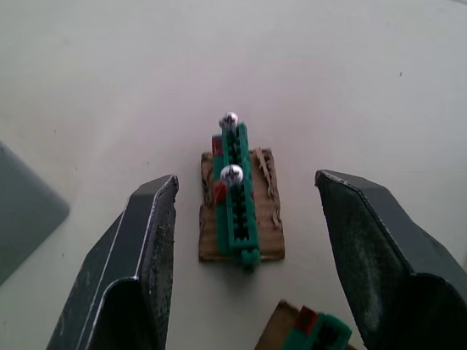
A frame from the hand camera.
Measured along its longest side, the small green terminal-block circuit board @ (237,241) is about 4.8 cm.
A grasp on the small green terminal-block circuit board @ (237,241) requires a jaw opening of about 1.4 cm.
